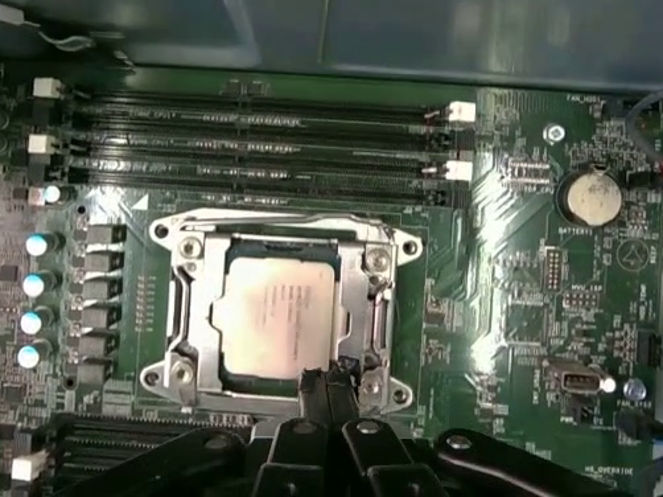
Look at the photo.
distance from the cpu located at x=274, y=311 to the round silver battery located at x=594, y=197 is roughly 13 cm
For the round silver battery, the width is 2 cm.
